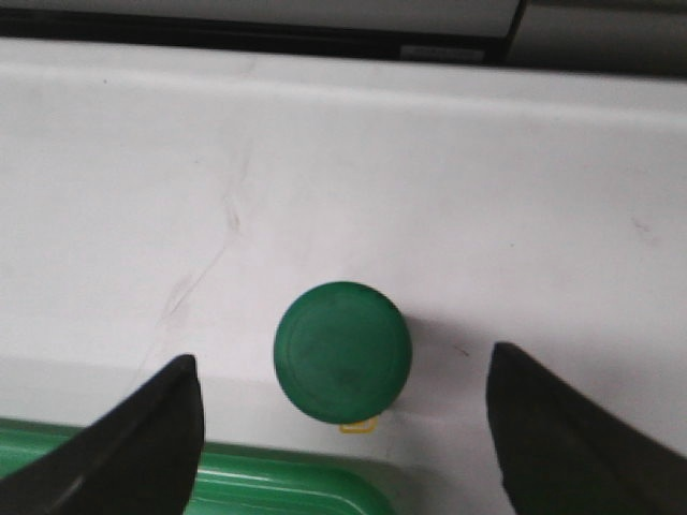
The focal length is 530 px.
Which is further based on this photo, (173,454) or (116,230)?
(116,230)

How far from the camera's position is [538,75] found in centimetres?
24.5

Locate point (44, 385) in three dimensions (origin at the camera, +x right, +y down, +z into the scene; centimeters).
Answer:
(-12.1, 5.8, 21.9)

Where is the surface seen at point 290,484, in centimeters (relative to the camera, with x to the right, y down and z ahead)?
(-1.7, 8.1, 18.0)

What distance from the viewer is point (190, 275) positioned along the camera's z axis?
0.755 feet

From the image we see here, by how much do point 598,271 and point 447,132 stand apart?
0.09 m

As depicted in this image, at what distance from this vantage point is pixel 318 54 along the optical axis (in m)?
0.26

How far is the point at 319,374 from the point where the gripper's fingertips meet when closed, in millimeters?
28

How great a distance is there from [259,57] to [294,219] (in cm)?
8.4

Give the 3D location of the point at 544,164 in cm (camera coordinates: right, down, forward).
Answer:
(9.0, -3.5, 23.4)

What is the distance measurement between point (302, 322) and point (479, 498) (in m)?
0.11

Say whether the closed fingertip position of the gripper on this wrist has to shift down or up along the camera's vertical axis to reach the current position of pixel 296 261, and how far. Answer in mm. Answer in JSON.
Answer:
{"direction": "up", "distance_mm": 25}

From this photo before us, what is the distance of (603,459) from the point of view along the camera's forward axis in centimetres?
7.1

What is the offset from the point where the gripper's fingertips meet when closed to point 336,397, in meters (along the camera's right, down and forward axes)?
(-0.004, 0.009, 0.025)

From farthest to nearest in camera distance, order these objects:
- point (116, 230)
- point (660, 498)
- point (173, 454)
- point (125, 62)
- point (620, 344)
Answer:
point (125, 62)
point (116, 230)
point (620, 344)
point (173, 454)
point (660, 498)

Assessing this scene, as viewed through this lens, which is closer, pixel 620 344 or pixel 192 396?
pixel 192 396

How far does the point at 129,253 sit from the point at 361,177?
108mm

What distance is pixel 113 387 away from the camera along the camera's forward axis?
21.8cm

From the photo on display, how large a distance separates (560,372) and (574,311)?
0.03 metres

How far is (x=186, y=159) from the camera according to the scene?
0.24 metres

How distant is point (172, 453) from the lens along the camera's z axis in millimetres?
95

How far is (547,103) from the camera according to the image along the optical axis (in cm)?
24.1

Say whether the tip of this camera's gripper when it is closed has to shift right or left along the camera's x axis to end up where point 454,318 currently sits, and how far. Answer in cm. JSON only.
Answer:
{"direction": "right", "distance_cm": 4.4}

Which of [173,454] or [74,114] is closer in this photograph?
[173,454]

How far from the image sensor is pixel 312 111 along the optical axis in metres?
0.25

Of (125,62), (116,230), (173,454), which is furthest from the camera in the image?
(125,62)

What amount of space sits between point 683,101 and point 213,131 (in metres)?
0.21
